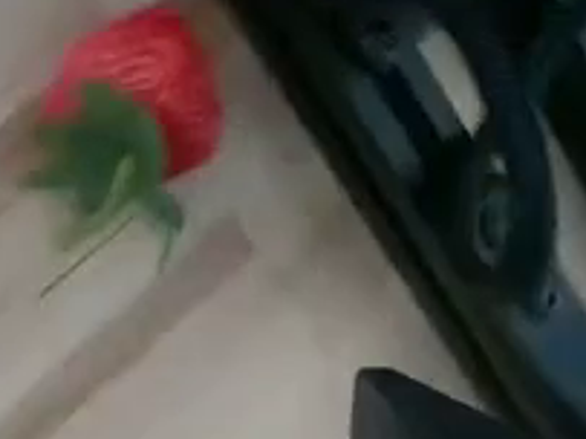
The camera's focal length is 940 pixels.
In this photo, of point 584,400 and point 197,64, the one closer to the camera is point 197,64.
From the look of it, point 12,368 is 6.9 inches from the camera.
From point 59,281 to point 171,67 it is 1.8 inches.
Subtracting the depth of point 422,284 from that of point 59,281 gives -1.8 inches.
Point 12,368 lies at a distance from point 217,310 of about 1.8 inches.
